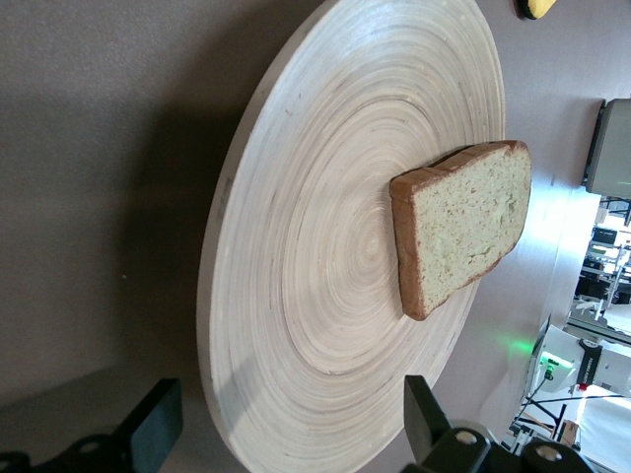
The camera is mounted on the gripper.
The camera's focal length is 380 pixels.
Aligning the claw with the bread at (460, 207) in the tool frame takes 12 centimeters right and 8 centimeters up.
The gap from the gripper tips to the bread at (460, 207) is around 19 centimeters.
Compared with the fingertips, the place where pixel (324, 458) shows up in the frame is lower.
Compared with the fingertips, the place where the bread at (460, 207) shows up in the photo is higher.
